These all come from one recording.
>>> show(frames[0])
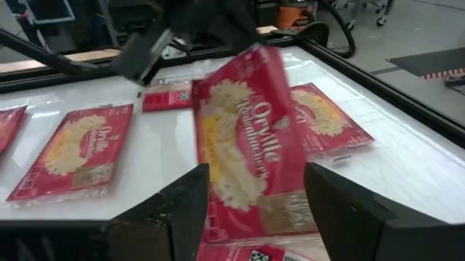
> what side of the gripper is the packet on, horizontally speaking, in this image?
Right.
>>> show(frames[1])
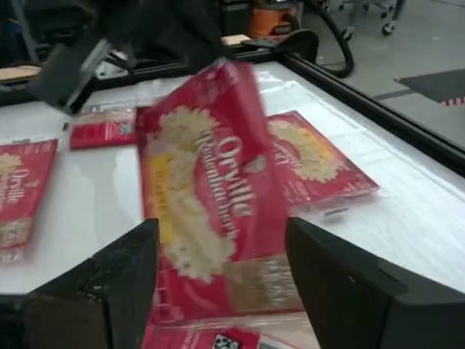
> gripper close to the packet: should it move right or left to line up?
Right.
